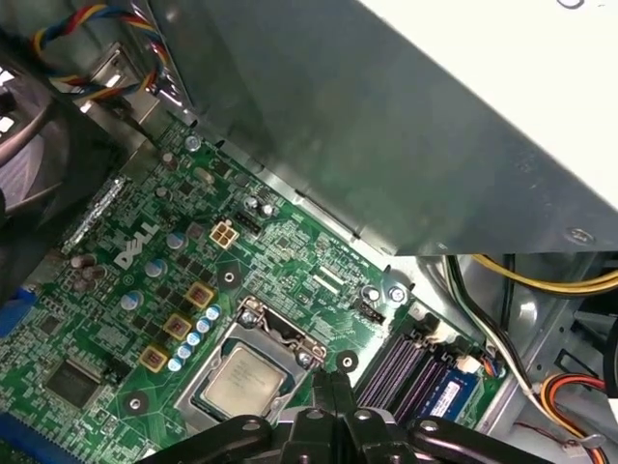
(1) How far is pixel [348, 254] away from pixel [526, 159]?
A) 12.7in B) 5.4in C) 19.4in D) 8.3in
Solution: B)
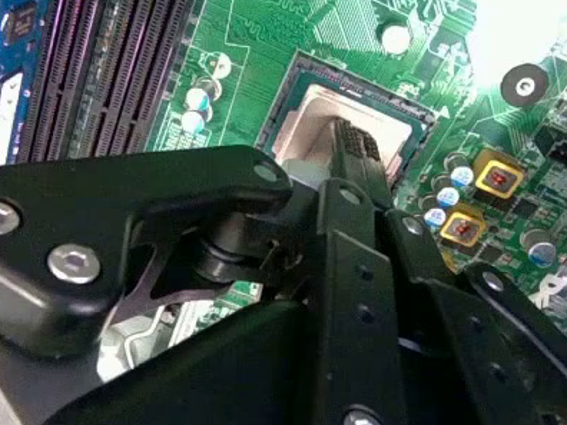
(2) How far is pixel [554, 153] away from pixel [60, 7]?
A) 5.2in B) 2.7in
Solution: A)
